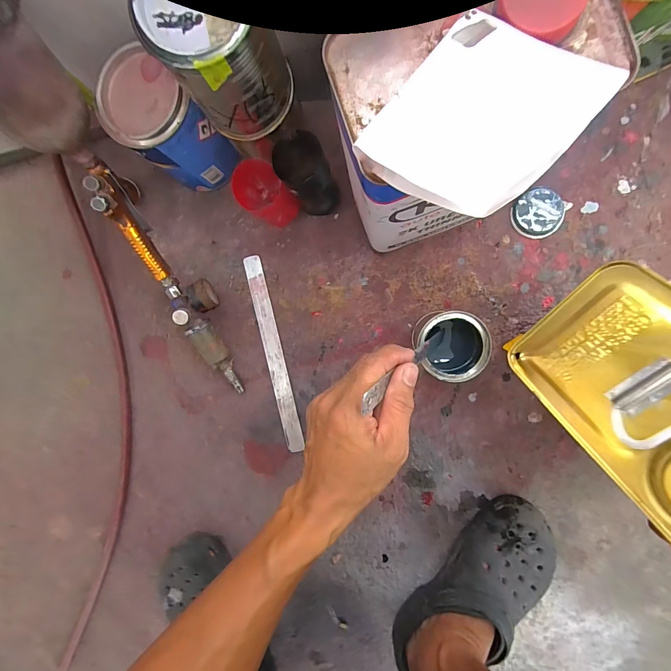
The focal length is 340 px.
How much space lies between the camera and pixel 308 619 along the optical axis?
51.0 cm

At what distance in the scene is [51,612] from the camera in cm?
57.8

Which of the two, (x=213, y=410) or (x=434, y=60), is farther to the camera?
(x=213, y=410)

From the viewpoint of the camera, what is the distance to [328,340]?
47.8cm

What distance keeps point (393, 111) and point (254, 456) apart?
45.9 centimetres

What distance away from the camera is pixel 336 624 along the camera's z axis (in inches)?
19.72

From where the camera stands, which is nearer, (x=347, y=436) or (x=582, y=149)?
(x=347, y=436)

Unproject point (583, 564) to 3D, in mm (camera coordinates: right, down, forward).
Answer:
(325, 300, 446)

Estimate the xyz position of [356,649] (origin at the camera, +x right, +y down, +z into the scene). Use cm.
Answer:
(3.1, 46.1, 49.9)

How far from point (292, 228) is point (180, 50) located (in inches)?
9.13

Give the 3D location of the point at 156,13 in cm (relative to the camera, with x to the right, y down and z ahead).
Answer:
(-14.0, -25.2, 26.6)

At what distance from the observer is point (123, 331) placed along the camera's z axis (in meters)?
0.514

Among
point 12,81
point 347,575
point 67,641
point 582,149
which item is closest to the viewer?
point 12,81

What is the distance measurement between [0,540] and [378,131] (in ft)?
2.742

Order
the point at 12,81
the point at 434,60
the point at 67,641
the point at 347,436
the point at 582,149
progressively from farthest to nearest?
the point at 67,641 → the point at 582,149 → the point at 12,81 → the point at 347,436 → the point at 434,60

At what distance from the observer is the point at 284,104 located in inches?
14.17

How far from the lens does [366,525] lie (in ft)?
1.591

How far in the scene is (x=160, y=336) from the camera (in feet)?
1.664

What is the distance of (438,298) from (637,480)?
0.285m

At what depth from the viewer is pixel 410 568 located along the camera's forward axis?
476 millimetres

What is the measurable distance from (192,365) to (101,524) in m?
0.296

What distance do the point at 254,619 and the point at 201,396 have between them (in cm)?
32.8

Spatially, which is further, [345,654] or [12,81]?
[345,654]
